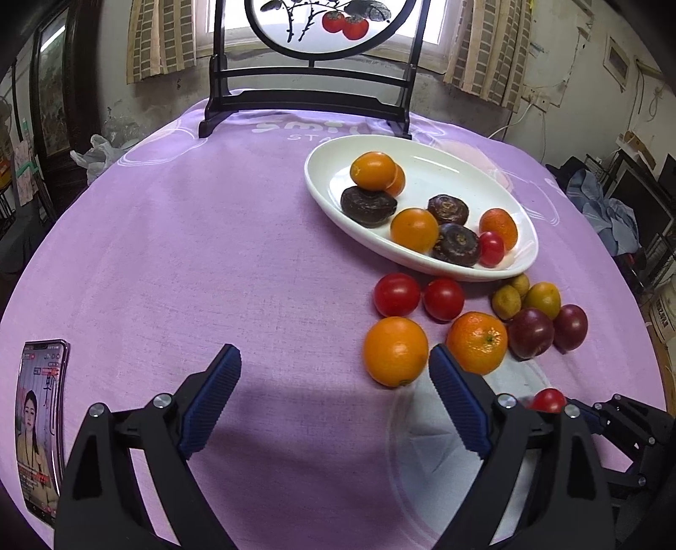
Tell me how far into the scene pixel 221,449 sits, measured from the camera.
4.1 inches
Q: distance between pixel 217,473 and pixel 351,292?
5.6 inches
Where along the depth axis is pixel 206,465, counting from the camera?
3.8 inches
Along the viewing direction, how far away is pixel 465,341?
5.4 inches
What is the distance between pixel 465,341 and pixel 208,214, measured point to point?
9.1 inches
